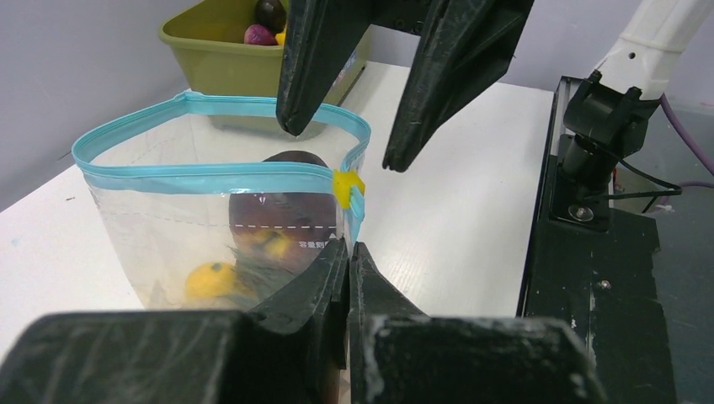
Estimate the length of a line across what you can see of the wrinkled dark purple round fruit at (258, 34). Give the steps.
Real size ≈ 5.3 cm
Opposite edges: (245, 34), (272, 34)
Apparent size = 272 − 245 = 27 px
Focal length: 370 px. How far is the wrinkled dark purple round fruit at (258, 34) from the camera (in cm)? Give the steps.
Distance = focal length × real size ÷ apparent size = 370 × 5.3 ÷ 27 = 72.6 cm
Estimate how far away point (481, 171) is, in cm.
55.3
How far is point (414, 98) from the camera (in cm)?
12.0
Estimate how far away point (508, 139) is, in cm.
60.5
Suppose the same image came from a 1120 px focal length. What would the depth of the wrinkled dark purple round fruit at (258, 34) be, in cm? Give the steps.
Distance = focal length × real size ÷ apparent size = 1120 × 5.3 ÷ 27 = 219.9 cm
